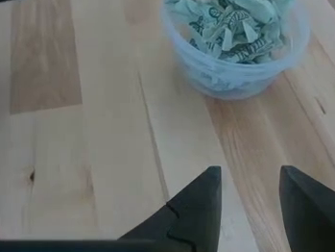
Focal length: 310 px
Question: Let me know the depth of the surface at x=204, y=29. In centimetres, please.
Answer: 21.1 centimetres.

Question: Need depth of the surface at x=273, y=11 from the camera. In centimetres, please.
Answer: 19.7 centimetres.

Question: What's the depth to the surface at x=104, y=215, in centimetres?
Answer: 19.4 centimetres.

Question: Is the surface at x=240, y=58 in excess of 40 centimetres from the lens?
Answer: No.

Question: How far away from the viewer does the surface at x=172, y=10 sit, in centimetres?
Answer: 21.4 centimetres.

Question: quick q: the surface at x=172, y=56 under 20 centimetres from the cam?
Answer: No.

